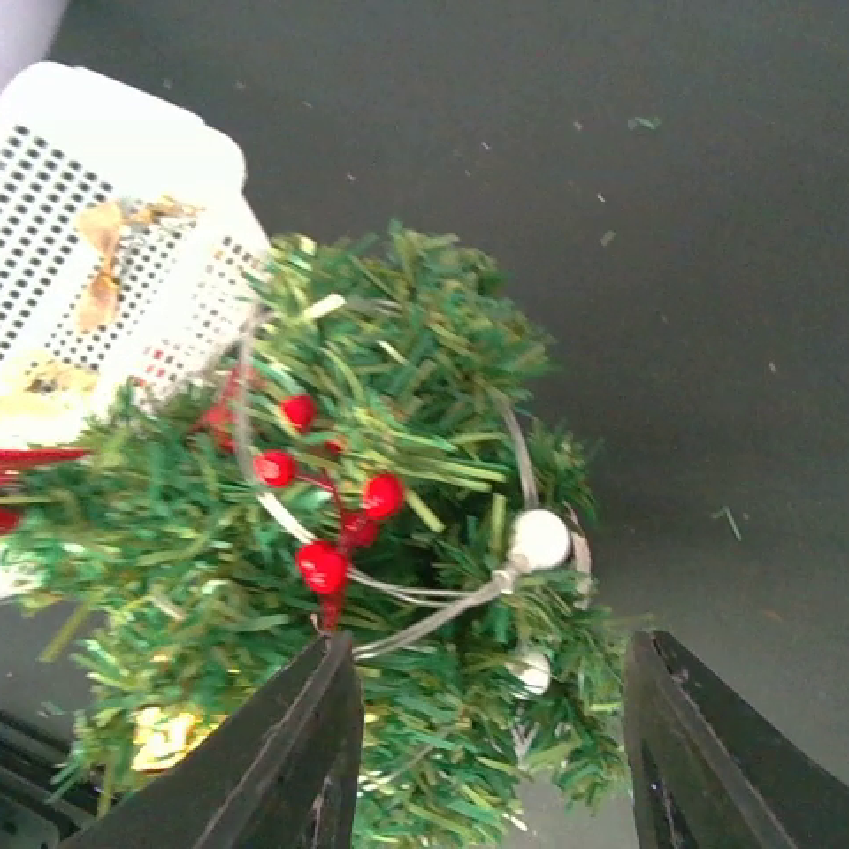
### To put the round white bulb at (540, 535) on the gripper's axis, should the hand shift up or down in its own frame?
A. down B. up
A

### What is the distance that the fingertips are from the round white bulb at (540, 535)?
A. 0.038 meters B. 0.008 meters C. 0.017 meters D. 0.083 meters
D

